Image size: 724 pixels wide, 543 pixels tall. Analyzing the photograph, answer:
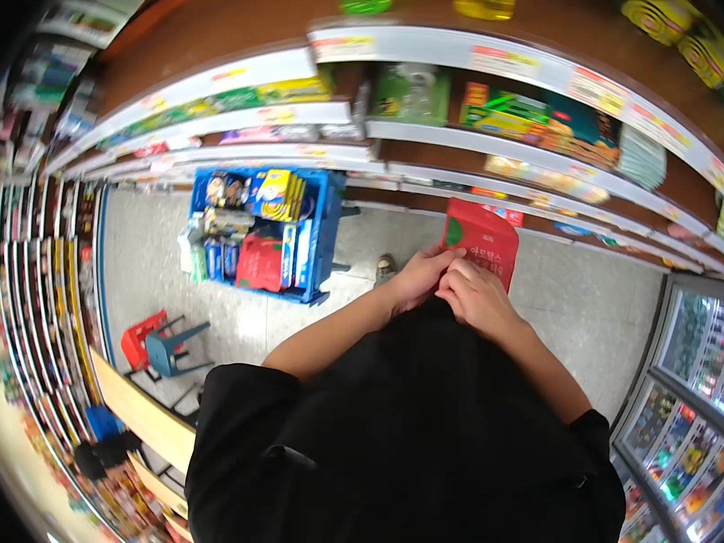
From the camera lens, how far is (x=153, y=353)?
5.334 ft

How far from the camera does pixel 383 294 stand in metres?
0.410

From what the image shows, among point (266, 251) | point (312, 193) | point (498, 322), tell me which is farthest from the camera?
point (312, 193)

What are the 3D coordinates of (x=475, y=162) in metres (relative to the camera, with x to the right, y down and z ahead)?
(0.273, -0.270, 0.600)

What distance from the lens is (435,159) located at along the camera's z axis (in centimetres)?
64.7

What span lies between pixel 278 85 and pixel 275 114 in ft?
0.241

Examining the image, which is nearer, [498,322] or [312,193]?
[498,322]

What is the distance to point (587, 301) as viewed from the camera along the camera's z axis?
4.387 ft

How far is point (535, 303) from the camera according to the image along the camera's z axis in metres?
1.385

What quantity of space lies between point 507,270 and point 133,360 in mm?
2733

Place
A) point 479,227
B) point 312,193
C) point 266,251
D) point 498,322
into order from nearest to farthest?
point 498,322
point 479,227
point 266,251
point 312,193

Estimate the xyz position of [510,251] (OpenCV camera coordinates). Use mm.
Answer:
(264, -36, 444)

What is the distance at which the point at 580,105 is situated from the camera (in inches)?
12.07

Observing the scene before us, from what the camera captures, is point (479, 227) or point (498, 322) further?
point (479, 227)

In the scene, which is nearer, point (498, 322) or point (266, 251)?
point (498, 322)

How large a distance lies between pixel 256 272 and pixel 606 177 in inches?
37.95

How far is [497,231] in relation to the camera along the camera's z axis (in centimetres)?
43.6

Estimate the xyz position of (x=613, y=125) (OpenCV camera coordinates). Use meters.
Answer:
(0.461, -0.281, 0.301)

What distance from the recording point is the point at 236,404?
0.975 feet

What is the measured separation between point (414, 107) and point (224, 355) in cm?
227.3

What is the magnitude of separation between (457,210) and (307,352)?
0.327m

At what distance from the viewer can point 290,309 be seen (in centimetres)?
172.1

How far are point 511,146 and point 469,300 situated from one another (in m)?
0.284
